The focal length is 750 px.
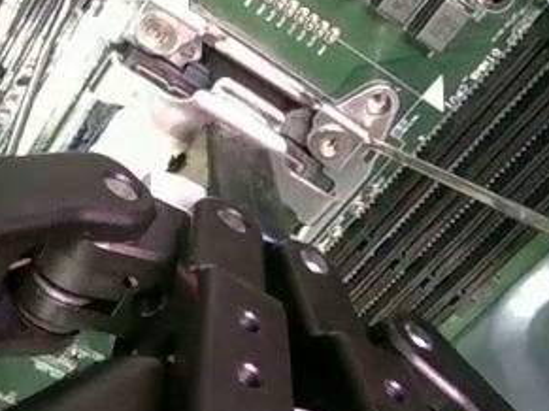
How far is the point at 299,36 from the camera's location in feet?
0.545

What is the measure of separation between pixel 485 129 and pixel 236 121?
5.8 centimetres

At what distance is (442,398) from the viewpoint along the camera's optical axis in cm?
11.7

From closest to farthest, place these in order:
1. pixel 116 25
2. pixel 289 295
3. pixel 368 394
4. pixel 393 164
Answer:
pixel 368 394
pixel 289 295
pixel 116 25
pixel 393 164

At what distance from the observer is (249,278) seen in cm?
11.0

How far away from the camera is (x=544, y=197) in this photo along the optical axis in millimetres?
190

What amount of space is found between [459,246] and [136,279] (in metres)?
0.106

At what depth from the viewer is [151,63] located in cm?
15.9

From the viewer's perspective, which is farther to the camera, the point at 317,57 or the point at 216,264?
the point at 317,57

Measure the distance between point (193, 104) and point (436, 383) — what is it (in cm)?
7.7

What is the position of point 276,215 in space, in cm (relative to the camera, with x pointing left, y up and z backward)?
(0.0, -0.2, -14.3)

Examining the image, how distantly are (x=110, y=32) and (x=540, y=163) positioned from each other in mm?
104

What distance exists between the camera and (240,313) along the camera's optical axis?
97mm

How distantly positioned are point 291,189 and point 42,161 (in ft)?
0.255

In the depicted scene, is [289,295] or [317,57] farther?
[317,57]

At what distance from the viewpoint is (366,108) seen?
0.176m

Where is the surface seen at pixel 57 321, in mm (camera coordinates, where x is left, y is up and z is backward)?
(32, -17, -108)

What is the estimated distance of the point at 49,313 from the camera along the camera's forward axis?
108mm

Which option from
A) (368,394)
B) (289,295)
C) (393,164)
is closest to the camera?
(368,394)

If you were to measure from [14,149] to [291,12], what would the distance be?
0.232 ft

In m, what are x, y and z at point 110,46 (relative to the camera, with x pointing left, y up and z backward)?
(0.036, 0.035, -0.160)

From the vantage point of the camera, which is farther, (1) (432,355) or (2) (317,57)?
(2) (317,57)

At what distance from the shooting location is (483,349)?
0.205 m
